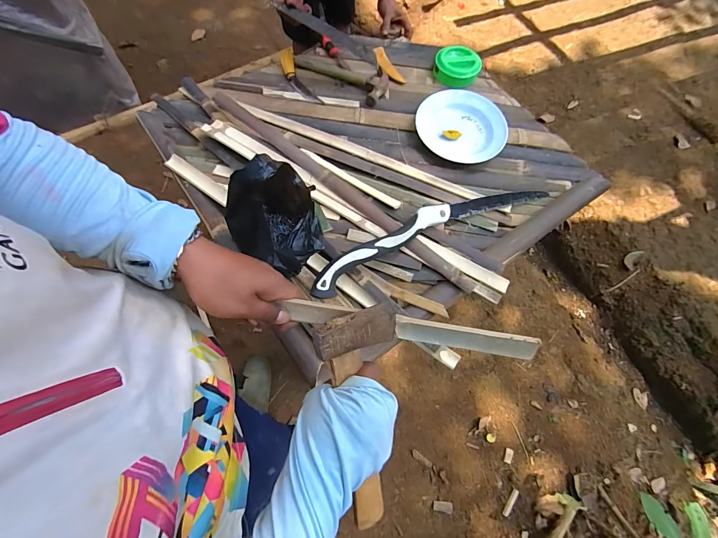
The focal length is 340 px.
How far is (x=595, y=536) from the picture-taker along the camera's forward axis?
3.932 feet

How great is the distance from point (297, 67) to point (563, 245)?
1466 mm

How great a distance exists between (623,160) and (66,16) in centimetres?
267.7

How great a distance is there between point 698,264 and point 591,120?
890mm

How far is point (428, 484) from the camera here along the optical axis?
1.16 metres

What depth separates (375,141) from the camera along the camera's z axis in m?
0.85

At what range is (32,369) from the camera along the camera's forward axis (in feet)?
0.57

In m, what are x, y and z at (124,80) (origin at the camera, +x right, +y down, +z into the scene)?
(-1.240, -0.999, 1.812)

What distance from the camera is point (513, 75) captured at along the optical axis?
6.468 ft

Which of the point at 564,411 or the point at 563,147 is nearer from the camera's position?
the point at 563,147

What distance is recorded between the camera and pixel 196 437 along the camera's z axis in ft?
0.95

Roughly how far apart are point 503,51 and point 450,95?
60.95 inches

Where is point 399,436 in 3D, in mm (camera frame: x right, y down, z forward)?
(142, 592, 1210)

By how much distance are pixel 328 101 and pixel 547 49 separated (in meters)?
1.85

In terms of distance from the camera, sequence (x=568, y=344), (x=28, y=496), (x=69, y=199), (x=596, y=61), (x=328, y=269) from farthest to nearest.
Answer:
(x=596, y=61)
(x=568, y=344)
(x=328, y=269)
(x=69, y=199)
(x=28, y=496)

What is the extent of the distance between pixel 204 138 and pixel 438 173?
55.5 centimetres

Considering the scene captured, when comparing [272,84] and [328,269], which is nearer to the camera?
[328,269]

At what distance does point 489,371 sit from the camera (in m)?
1.32

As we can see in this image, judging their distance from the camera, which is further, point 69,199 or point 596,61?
point 596,61

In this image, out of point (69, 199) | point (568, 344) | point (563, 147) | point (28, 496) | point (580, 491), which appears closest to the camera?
point (28, 496)

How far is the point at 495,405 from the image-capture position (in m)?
1.29

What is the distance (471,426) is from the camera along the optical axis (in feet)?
4.15

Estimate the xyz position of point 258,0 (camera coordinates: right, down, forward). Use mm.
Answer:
(-640, -1712, 2188)
